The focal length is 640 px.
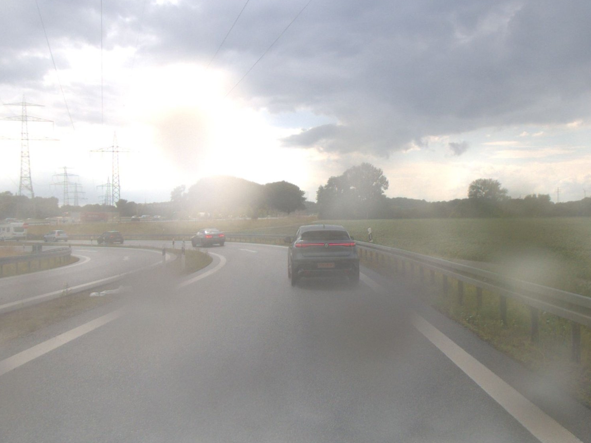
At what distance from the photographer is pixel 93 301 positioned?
13795 mm

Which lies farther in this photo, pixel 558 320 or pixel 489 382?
pixel 558 320

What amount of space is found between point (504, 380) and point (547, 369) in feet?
2.32

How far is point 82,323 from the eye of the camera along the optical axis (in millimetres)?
10210

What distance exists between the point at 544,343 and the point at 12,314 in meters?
8.58

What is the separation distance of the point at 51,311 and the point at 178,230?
12866 mm

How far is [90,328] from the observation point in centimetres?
958

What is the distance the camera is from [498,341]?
8409 mm

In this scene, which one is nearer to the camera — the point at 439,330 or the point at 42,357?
the point at 42,357

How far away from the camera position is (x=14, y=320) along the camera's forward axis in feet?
37.3

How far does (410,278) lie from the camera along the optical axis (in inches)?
707

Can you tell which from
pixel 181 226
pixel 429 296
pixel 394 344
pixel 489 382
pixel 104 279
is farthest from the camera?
pixel 181 226

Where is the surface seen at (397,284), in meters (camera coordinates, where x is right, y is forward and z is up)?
(2.44, 15.24, -1.44)

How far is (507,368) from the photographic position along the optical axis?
684cm

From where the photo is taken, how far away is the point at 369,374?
655 centimetres

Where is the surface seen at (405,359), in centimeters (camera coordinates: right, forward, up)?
(125, 726, -150)

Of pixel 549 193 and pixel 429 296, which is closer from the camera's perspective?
pixel 549 193

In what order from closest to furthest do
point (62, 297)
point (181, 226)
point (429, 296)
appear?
point (429, 296)
point (62, 297)
point (181, 226)

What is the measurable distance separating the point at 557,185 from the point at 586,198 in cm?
37

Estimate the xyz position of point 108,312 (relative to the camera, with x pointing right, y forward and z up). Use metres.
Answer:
(-3.34, 11.58, -1.55)

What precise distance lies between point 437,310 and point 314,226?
186 inches

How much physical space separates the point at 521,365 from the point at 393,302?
5.41m

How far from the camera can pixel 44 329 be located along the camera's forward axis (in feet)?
32.3
